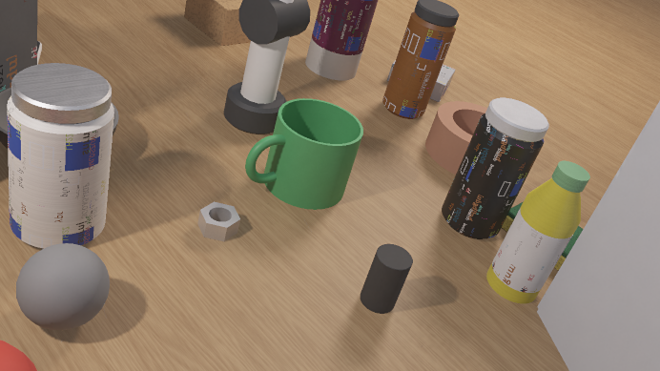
Operator: Say whether the mug near <304, 159> is located less than 12 inches from the camera that shot this.
A: No
B: Yes
Robot: A
Operator: How far away does the surface at <454, 168> sit from the point where this was shot?
A: 44.8 inches
B: 31.2 inches
Robot: B
Operator: closest to cam between the box near <216, 10> and the surface at <142, 280>?
A: the box near <216, 10>
B: the surface at <142, 280>
Robot: B
Operator: Is the surface at <341, 24> nearer to the camera than the nut near <218, 221>, or the other way round?
A: the nut near <218, 221>
B: the surface at <341, 24>
Robot: A
Operator: Pick the nearer of the cylinder near <385, 278> and the surface at <257, 116>.
A: the cylinder near <385, 278>
B: the surface at <257, 116>
Robot: A
Operator: Work out which of the surface at <293, 46> and the surface at <226, 277> is closer to the camera.
A: the surface at <293, 46>
B: the surface at <226, 277>
Robot: B
Operator: How far is the surface at <72, 123> from where the picture was taken?
A: 35.7 inches
B: 130.6 inches
C: 18.7 inches
D: 68.3 inches
Robot: C
